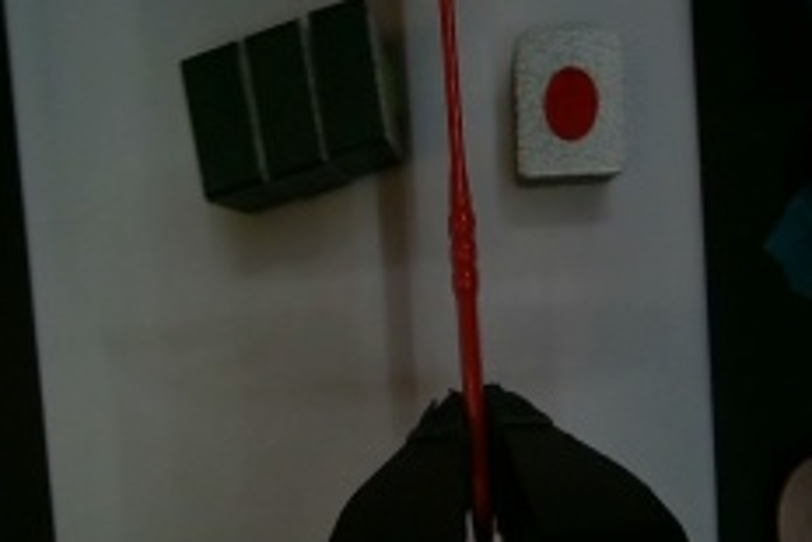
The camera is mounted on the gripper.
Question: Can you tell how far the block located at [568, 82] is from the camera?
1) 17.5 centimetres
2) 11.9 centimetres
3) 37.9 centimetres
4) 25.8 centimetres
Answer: 1

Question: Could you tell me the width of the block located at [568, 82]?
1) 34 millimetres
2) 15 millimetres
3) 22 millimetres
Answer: 1

